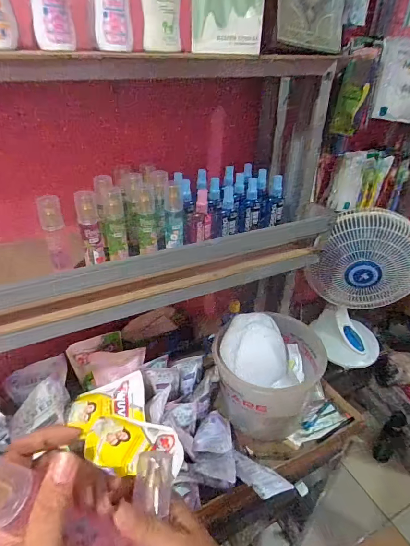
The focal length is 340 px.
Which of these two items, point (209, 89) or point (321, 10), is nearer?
point (321, 10)

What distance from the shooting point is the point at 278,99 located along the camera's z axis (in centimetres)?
78.0

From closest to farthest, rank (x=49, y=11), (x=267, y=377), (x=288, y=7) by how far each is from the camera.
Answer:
(x=49, y=11), (x=288, y=7), (x=267, y=377)

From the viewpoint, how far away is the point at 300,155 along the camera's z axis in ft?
2.57

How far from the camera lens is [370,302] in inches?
42.39

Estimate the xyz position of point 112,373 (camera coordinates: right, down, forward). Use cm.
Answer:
(-22.8, 24.9, 83.2)

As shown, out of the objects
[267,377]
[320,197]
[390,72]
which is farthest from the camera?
[320,197]

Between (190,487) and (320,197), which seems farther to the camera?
(320,197)

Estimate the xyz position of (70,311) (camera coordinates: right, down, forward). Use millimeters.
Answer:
(-235, 68, 591)

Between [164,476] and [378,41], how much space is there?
940mm

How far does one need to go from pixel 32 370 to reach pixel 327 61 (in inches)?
34.66

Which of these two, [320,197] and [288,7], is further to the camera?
[320,197]

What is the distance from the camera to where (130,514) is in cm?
27.7

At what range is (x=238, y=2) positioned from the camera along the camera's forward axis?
1.615 feet

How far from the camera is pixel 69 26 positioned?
444 millimetres

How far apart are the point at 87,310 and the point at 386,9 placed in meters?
1.00

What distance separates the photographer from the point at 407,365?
1.46 m

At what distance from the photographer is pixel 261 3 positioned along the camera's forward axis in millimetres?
490

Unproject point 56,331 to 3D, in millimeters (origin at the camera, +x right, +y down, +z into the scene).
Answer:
(-263, 104, 596)

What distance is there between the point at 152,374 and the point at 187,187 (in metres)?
0.47

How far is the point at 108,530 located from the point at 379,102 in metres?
1.04

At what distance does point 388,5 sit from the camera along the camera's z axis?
2.720 feet

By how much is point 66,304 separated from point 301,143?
1.996 feet
